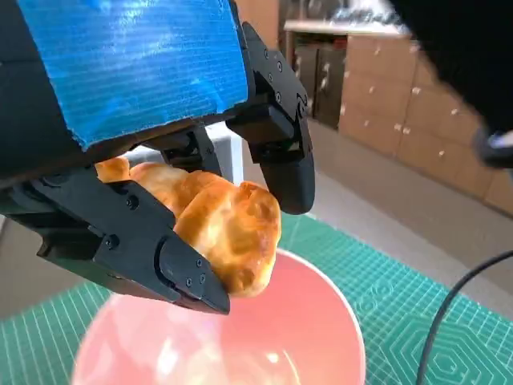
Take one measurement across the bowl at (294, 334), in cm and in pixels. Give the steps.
Real size ≈ 19.6 cm
Opposite edges: (95, 317), (355, 317)
Size in the image = 355 - 95 = 260 px
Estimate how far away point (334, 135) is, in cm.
292.7
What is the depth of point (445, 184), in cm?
206.5
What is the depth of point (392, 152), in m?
2.387
